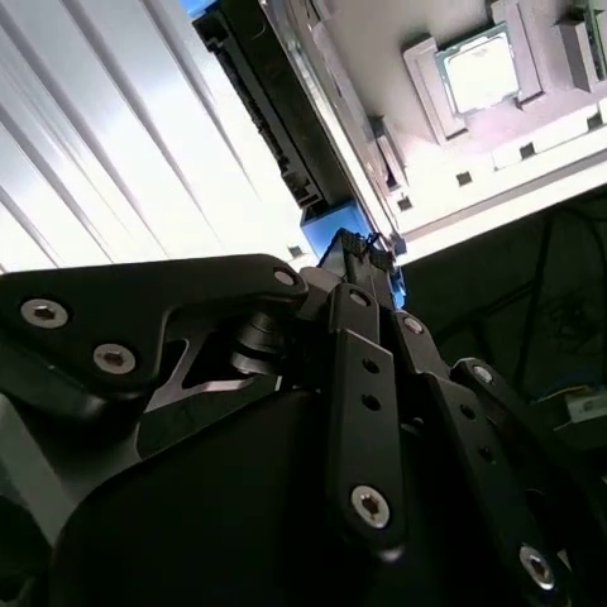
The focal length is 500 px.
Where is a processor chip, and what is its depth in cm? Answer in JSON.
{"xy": [477, 66], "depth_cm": 25.8}
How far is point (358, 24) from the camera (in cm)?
26.1
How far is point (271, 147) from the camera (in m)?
0.153
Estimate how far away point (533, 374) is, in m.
1.380
